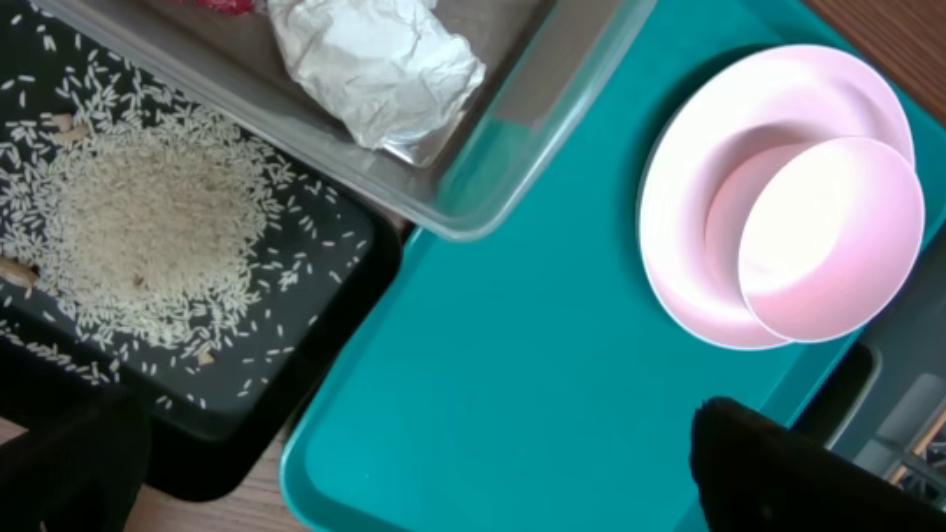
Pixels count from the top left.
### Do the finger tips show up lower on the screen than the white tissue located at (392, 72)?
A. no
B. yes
B.

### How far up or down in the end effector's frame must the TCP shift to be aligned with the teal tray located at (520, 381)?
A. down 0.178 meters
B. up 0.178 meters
A.

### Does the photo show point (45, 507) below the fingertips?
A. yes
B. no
A.

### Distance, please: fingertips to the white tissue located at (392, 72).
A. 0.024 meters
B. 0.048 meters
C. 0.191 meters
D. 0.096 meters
C.

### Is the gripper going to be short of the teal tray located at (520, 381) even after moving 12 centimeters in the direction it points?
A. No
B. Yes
B.

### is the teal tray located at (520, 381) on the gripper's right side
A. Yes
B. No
A.

